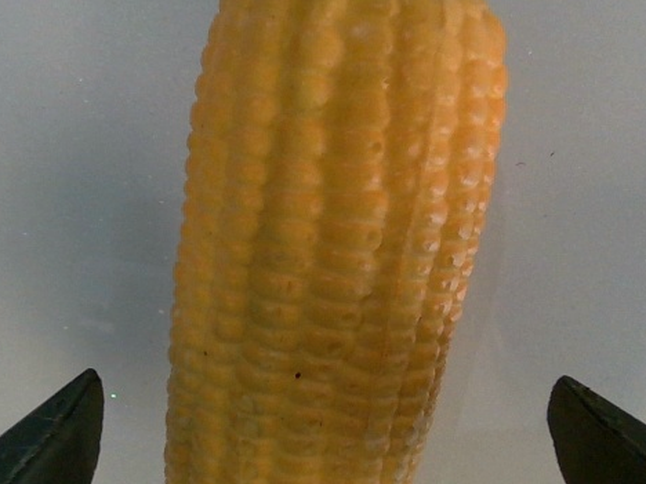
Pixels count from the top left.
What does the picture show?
A yellow-orange ear of corn, which may be a toy, lies on a plain grey surface between two dark gripper fingertips.
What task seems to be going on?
Possibly picking something up
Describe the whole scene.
A yellow-orange corn cob with rows of rounded kernels lies on a smooth grey surface marked with a few small specks. The dark tips of a gripper show at the lower left and lower right, open on either side of the cob. The top and bottom of the cob run out of view.
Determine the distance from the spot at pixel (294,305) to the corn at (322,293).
My estimate is 0.2 inches.
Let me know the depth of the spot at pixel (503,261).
Roughly 5.2 inches.
